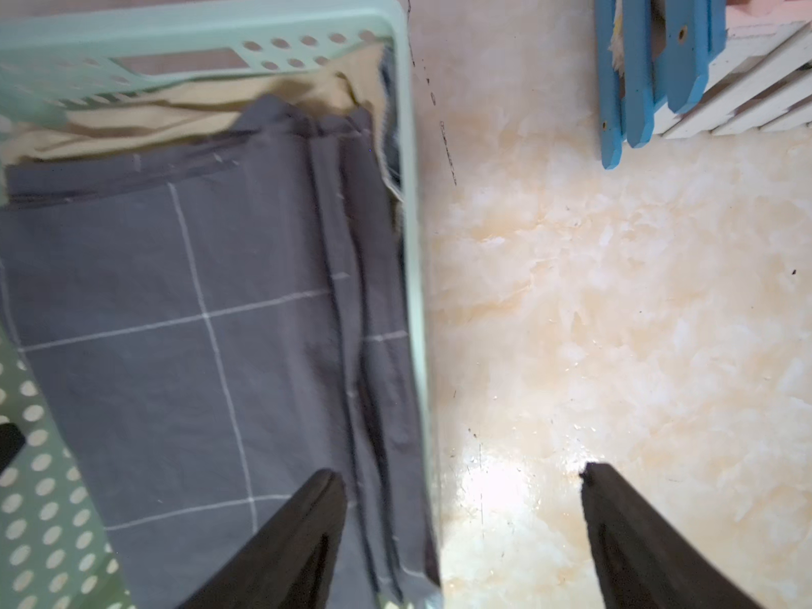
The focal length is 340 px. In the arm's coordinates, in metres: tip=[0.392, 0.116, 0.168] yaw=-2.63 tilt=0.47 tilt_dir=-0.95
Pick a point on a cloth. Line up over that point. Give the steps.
Cloth: pixel (123, 252)
Where the gripper would land: (468, 377)
Error right in the picture ≈ -0.156 m
Error up in the picture ≈ 0.071 m
Picture right, in the arm's axes = (cos(yaw), sin(yaw)) = (cos(-2.63), sin(-2.63)) = (-0.872, -0.490)
Picture up, in the arm's axes = (-sin(yaw), cos(yaw)) = (0.490, -0.872)
Move = error right × picture right + error up × picture up = -0.156 × (-0.872, -0.490) + 0.071 × (0.490, -0.872) = (0.171, 0.015) m
New position = tip + move = (0.392, 0.116) + (0.171, 0.015) = (0.563, 0.131) m
Length of the move = √(0.171² + 0.015²) = 0.172 m
Already lined up (within 0.02 m)? 0.172 ≥ 0.02, so no
